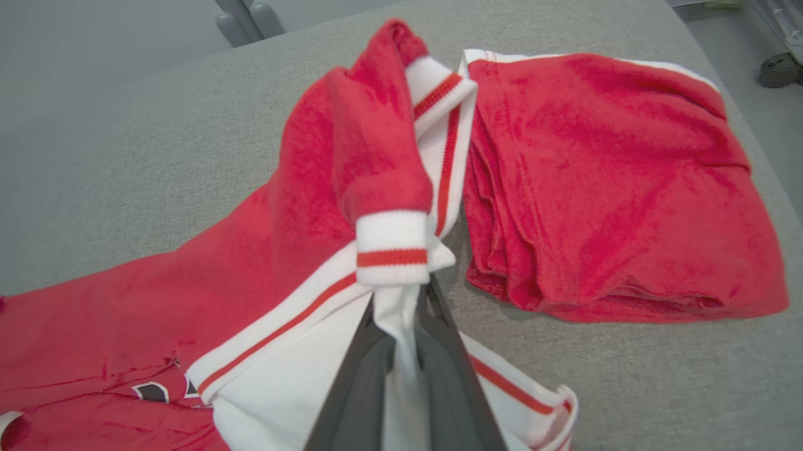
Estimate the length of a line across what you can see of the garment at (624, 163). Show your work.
True span ~ 13.1 cm
Opposite edges: (624, 60), (624, 321)
Span in the image = 321 - 60 = 261 px
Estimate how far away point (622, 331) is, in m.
0.154
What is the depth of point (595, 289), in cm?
12.7
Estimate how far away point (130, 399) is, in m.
0.178
